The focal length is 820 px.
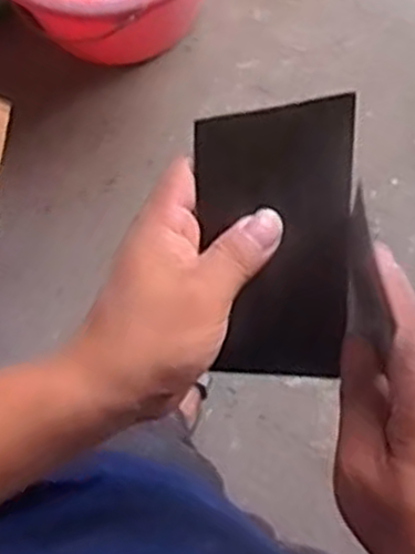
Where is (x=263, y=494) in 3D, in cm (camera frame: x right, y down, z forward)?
(9.2, 35.6, 137.9)

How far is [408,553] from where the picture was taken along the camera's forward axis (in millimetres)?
345

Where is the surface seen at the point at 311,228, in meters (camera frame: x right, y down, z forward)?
(0.050, -0.024, 0.396)

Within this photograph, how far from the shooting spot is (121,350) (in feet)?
1.169

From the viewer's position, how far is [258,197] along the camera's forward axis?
1.282 feet

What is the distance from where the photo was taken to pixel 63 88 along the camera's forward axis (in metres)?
1.382

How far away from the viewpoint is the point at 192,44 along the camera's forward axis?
4.582 ft

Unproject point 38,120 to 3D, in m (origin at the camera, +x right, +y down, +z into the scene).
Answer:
(-0.290, -0.269, 1.386)

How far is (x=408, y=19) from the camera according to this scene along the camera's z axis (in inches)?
55.73

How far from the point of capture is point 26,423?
1.172 ft

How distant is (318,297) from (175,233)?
82mm

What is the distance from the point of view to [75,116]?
1.398m

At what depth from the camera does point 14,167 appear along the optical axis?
140.1cm
